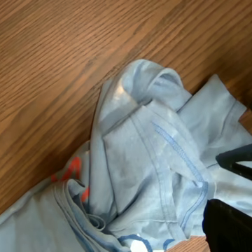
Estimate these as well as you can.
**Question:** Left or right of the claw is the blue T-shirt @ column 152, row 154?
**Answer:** Right

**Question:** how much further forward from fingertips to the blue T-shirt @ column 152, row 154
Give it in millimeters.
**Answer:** 132 mm

